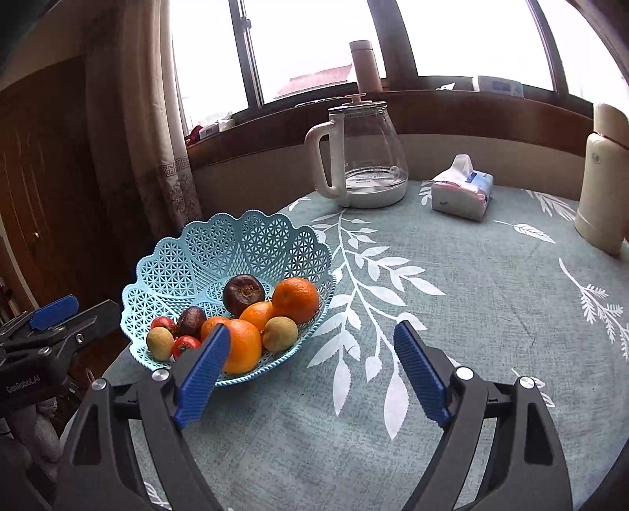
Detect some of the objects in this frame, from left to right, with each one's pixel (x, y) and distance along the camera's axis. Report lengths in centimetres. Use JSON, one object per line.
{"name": "brown round fruit", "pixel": [159, 341], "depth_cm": 15.9}
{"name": "red tomato", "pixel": [166, 322], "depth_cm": 18.8}
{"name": "red tomato", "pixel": [184, 343], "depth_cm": 16.3}
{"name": "dark brown fruit", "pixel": [190, 321], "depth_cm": 18.8}
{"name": "blue plastic fruit basket", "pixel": [194, 268], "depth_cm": 27.6}
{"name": "orange fruit", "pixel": [207, 326], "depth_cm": 18.3}
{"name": "dark brown fruit", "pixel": [242, 291], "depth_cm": 22.7}
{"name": "orange fruit", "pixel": [245, 353], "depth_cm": 15.5}
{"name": "orange fruit", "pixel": [258, 313], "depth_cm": 19.8}
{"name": "brown round fruit", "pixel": [279, 334], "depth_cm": 17.0}
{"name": "orange fruit", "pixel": [297, 299], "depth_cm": 18.6}
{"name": "beige thermos bottle", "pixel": [368, 79], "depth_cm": 48.5}
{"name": "glass electric kettle", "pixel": [369, 168], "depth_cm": 41.0}
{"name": "tissue pack", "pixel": [460, 190], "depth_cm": 31.3}

